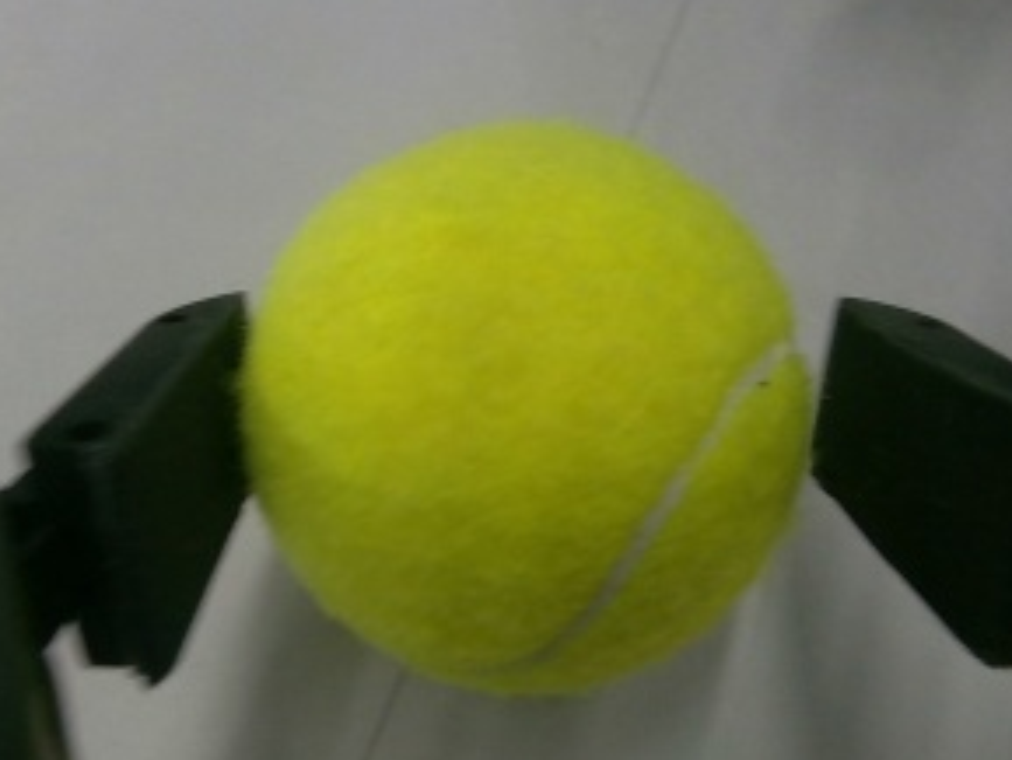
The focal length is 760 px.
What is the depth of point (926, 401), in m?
0.079
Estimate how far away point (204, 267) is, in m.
0.134
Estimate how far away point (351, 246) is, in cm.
7.1
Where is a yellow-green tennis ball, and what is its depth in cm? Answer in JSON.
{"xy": [530, 387], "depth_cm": 6.4}
